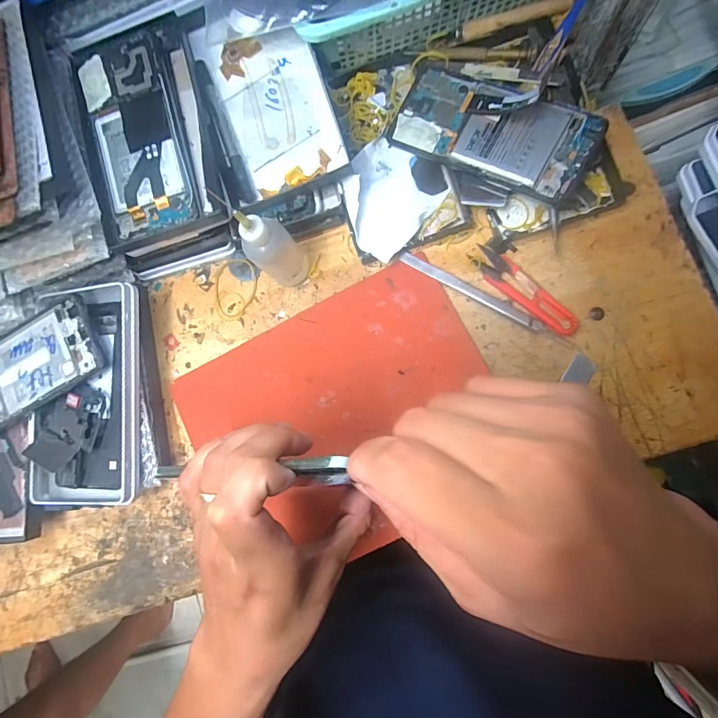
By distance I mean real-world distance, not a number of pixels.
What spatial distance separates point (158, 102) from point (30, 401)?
0.270 metres

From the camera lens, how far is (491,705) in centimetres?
23.3

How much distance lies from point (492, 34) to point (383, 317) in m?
0.257

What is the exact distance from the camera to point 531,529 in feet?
0.377

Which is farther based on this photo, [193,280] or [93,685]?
[93,685]

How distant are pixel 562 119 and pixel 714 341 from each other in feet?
0.674

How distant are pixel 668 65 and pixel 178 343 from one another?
579 mm

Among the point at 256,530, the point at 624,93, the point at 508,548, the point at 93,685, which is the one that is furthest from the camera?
the point at 93,685

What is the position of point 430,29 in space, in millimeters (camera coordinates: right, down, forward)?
(60, -275, 340)

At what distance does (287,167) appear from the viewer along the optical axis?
1.102ft

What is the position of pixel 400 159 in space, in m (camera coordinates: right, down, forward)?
(0.035, -0.171, 0.348)

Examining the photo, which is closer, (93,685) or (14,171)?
(14,171)

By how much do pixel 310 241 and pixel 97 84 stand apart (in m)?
0.205

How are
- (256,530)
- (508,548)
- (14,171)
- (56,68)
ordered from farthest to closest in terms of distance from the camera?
(56,68) → (14,171) → (256,530) → (508,548)

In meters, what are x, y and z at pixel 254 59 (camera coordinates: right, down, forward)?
(-0.088, -0.252, 0.343)

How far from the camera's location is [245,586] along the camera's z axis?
19.6 cm

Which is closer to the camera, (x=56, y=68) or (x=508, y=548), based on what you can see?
(x=508, y=548)

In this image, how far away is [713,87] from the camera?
15.97 inches

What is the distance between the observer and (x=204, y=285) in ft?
1.241

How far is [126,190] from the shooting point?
0.320 metres

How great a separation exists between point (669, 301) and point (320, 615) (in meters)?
0.337

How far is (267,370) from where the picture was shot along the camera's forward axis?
35.6 centimetres

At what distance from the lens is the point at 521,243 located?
1.122 ft
